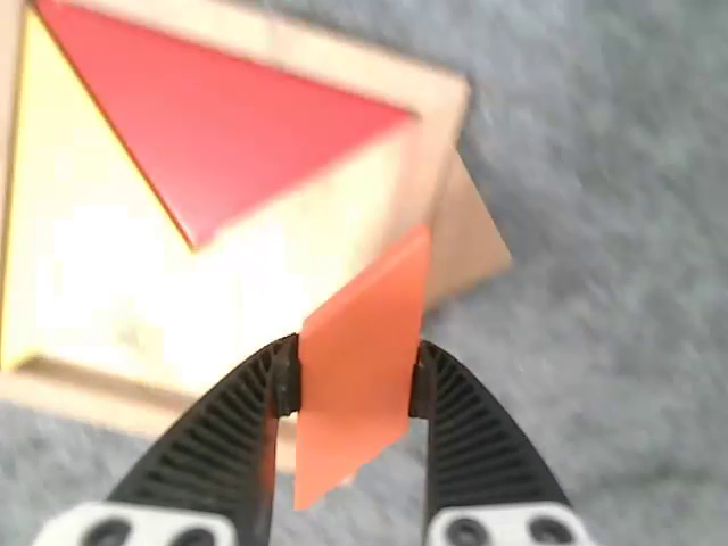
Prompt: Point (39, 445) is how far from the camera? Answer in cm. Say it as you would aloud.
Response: Seventeen centimetres.

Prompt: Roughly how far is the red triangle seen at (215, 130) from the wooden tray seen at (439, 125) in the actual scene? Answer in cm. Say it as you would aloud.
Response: Six centimetres.

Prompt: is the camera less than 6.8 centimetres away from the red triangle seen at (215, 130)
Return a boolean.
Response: False

